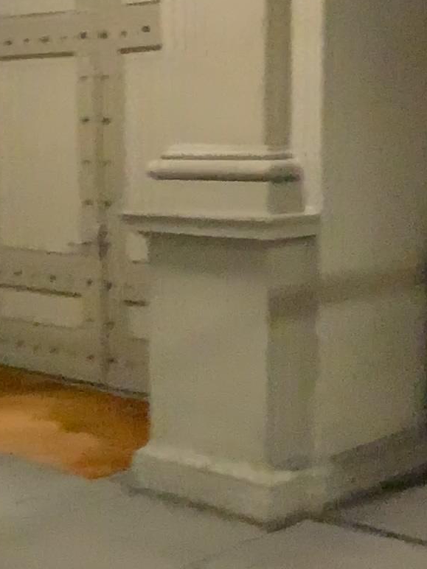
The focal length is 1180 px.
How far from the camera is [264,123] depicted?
4.98m

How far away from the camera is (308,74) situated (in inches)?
192

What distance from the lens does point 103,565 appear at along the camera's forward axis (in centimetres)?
448

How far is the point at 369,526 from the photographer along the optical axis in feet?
16.2
